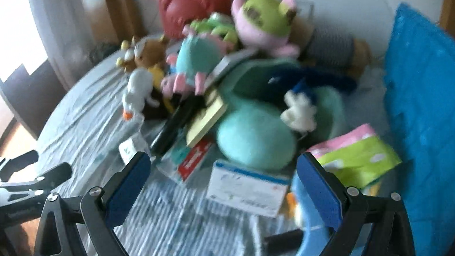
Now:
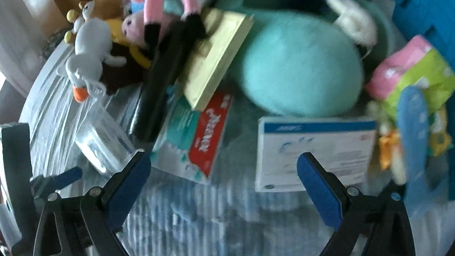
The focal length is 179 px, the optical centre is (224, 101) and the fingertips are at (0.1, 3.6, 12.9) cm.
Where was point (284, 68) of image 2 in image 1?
[235, 137]
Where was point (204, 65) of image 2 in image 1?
[199, 123]
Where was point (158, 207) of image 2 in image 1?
[152, 191]
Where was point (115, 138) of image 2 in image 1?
[142, 148]
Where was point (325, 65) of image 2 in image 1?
[255, 141]
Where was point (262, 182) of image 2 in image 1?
[209, 193]
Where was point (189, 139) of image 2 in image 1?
[181, 160]
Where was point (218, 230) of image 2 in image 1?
[179, 212]
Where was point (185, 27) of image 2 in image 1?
[196, 97]
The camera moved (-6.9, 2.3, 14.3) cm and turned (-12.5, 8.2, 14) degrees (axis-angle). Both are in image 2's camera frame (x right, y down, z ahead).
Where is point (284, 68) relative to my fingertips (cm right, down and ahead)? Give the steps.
Match in image 1: (235, 137)
Lens distortion: small
With the camera's turn undone = (235, 137) rotated by (12.5, -8.2, -14) degrees = (213, 97)
Shift in x = 213 - 284 = -71 px
Pixels from centre = 213 - 224 = -11 px
Depth = (focal length * move right - pixels from centre * move ahead) / shift = (179 * (-6.9) - (-11) * 14.3) / (-71) = (-1235.1 - (-157.3)) / (-71) = -1077.8 / (-71) = 15.2 cm
Right of the camera ≈ 5.4 cm
Down from the camera ≈ -3.0 cm
From the fingertips = (right, down, depth) - fingertips = (5.4, -3.0, 15.2) - (0.1, 3.6, 12.9) = (5.3, -6.6, 2.3) cm
If I closed now, would that point be between the fingertips? no
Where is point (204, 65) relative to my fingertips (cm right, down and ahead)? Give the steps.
Match in image 1: (199, 123)
Lens distortion: small
With the camera's turn undone = (199, 123) rotated by (12.5, -8.2, -14) degrees = (174, 93)
Shift in x = 174 - 204 = -30 px
Pixels from centre = 174 - 224 = -50 px
Depth = (focal length * move right - pixels from centre * move ahead) / shift = (179 * (-6.9) - (-50) * 14.3) / (-30) = (-1235.1 - (-715)) / (-30) = -520.1 / (-30) = 17.3 cm
Right of the camera = (x - centre x) * depth / focal length = (204 - 224) * 17.3 / 179 = -1.9 cm
Down from the camera = (y - centre y) * depth / focal length = (65 - 101) * 17.3 / 179 = -3.5 cm
From the fingertips = (right, down, depth) - fingertips = (-1.9, -3.5, 17.3) - (0.1, 3.6, 12.9) = (-2.0, -7.1, 4.4) cm
If I closed now, would that point be between the fingertips? no
